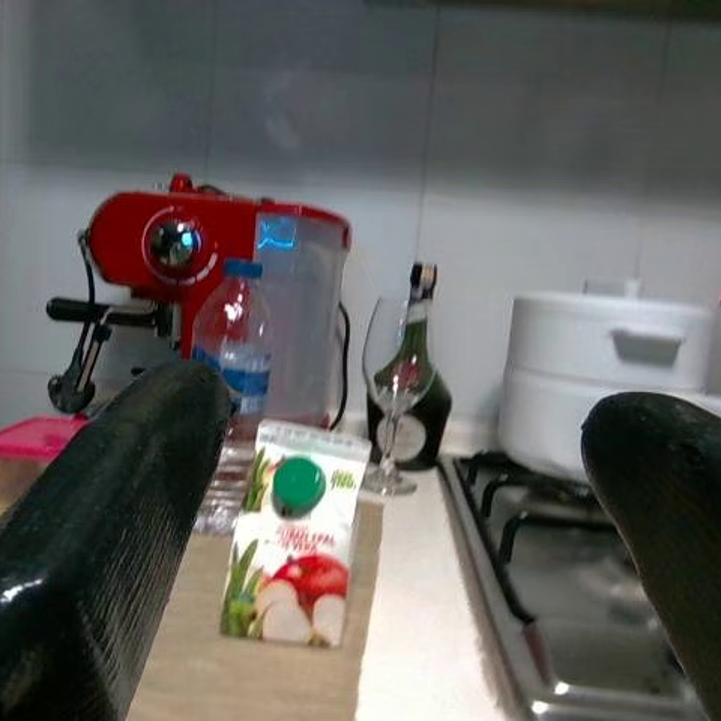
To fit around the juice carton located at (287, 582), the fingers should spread 2.6 inches.
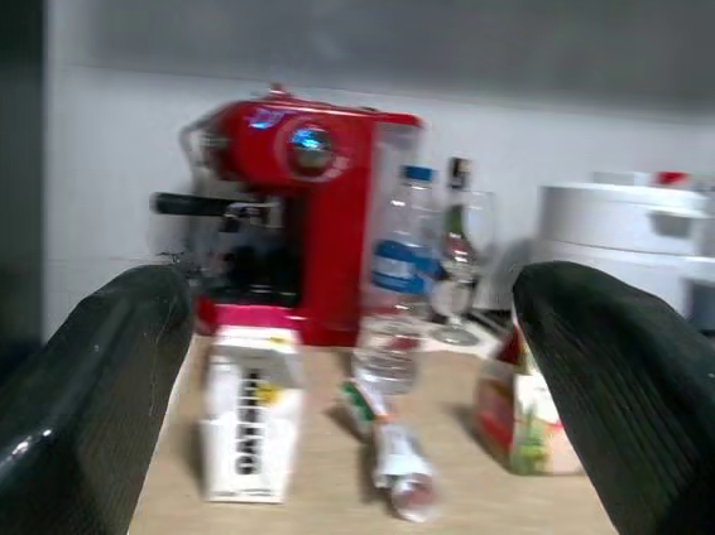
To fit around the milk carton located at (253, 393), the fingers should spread 2.2 inches.
